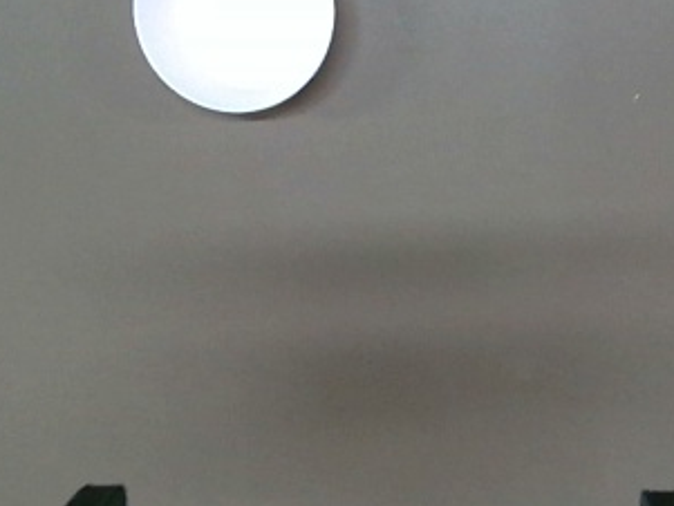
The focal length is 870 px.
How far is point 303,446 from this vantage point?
62.4cm

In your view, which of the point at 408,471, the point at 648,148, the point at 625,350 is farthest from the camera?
the point at 408,471

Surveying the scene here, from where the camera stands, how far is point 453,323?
588 millimetres

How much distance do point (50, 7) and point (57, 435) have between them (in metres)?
0.294

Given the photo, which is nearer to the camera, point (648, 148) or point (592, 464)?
point (648, 148)

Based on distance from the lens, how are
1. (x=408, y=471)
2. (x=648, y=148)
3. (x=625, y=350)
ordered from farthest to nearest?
(x=408, y=471), (x=625, y=350), (x=648, y=148)

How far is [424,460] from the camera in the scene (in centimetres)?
61.6

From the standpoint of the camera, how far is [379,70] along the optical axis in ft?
1.813

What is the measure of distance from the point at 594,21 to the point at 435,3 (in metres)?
0.102

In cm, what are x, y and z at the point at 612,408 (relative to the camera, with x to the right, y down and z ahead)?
(19.0, 10.7, 58.9)

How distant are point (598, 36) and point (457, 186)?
5.22 inches

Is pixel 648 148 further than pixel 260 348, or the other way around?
pixel 260 348

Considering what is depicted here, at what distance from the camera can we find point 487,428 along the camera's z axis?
0.604m

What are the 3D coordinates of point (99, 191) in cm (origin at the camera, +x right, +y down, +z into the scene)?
(-15.5, -4.2, 59.6)

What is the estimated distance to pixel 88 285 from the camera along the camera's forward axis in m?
0.613

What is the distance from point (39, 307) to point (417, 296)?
25.8cm

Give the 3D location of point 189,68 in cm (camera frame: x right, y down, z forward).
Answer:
(-9.3, -11.8, 55.8)

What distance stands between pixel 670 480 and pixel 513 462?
0.362ft

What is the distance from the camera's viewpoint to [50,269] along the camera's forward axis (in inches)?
24.16

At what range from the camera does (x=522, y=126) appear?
549 millimetres

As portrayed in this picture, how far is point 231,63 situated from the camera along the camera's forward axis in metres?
0.559

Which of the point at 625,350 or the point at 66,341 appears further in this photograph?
the point at 66,341

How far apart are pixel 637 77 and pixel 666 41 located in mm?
29
